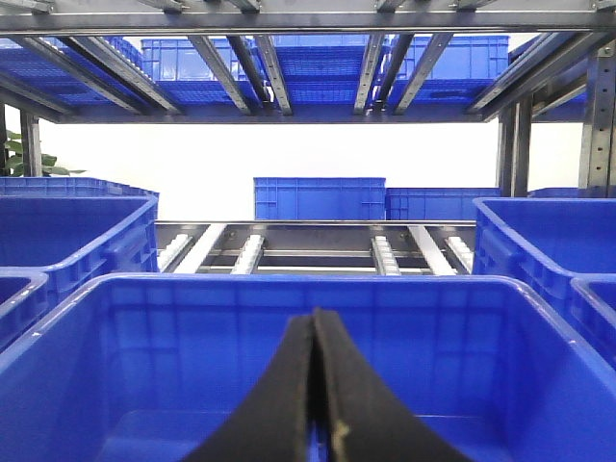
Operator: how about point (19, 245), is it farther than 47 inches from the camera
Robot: No.
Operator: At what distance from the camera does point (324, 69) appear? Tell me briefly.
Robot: 55.5 inches, roughly.
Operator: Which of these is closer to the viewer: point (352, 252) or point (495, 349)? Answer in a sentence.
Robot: Point (495, 349) is the nearer one.
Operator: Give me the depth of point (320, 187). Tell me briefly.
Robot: Looks like 52.3 inches.
